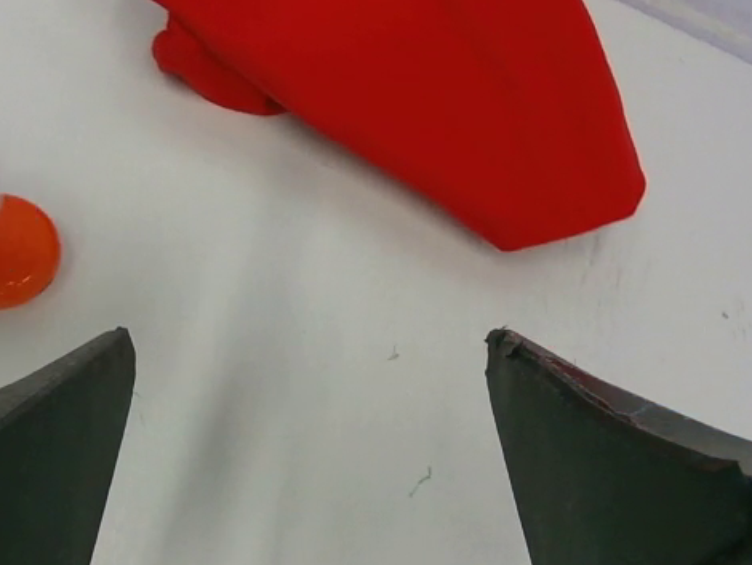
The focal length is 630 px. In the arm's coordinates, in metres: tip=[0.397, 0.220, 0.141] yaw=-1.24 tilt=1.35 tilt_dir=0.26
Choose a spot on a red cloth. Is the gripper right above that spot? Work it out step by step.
Red cloth: at (410, 16)
Going straight down, the gripper lands at: (224, 439)
Error right in the picture: about 0.069 m
Error up in the picture: about 0.192 m
Picture right, in the arm's axes = (cos(yaw), sin(yaw)) = (cos(-1.24), sin(-1.24)) = (0.325, -0.946)
Picture up, in the arm's axes = (-sin(yaw), cos(yaw)) = (0.946, 0.325)
Move = error right * picture right + error up * picture up = 0.069 * (0.325, -0.946) + 0.192 * (0.946, 0.325) = (0.204, -0.003) m
New position = tip + move = (0.397, 0.220) + (0.204, -0.003) = (0.601, 0.217) m
Length of the move = sqrt(0.204^2 + (-0.003)^2) = 0.204 m
Lined up (within 0.02 m)? 0.204 >= 0.02, so no
